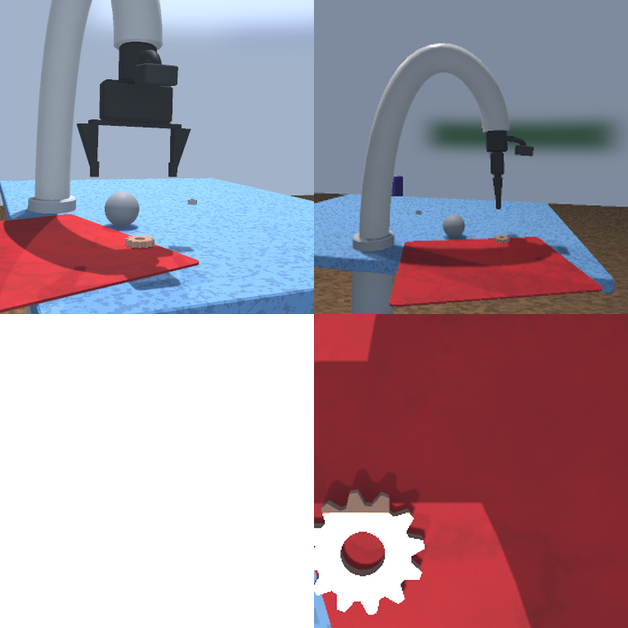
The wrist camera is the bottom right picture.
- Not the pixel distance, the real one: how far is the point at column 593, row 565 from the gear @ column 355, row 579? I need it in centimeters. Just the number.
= 7.9
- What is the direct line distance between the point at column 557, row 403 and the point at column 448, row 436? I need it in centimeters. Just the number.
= 3.7
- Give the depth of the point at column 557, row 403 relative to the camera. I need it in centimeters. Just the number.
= 21.3
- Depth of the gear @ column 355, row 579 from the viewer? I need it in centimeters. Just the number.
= 20.1
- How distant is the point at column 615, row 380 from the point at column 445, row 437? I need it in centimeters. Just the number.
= 5.8
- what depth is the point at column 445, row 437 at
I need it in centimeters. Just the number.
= 20.9
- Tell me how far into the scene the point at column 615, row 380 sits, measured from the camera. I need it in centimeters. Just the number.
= 21.5
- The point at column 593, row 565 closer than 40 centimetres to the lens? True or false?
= true
